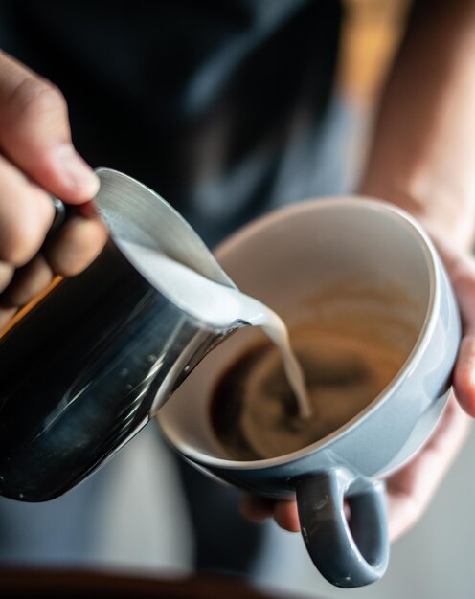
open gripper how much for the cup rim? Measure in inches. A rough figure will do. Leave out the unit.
4
